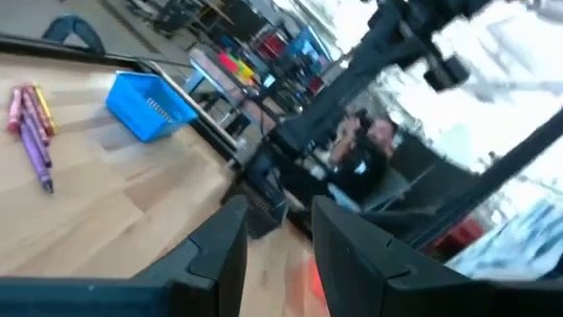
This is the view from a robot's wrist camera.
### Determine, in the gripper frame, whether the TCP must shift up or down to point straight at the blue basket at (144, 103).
down

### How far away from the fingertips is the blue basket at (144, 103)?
roughly 44.8 centimetres

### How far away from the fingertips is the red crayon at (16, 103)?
roughly 38.8 centimetres

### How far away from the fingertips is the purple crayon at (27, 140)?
roughly 34.2 centimetres

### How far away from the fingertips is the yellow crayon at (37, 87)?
roughly 44.3 centimetres

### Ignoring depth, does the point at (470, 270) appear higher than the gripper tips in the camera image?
no

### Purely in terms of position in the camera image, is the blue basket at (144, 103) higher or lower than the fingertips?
higher

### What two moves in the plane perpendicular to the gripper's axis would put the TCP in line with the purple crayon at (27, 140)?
left 24.4 centimetres / down 5.0 centimetres

